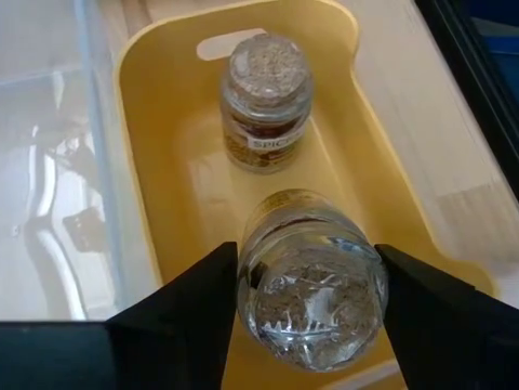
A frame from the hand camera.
Input: Which object has the greater depth, the jar at <267, 79> or the yellow tray?
a) the yellow tray
b) the jar
Output: a
Input: Edge to edge, how wide is the jar at <267, 79>?
a) 3.1 inches
b) 1.5 inches
Output: b
Input: Before I go further, how long is the jar at <267, 79>?
a) 1.7 inches
b) 2.5 inches
c) 1.1 inches
d) 3.8 inches
Output: b
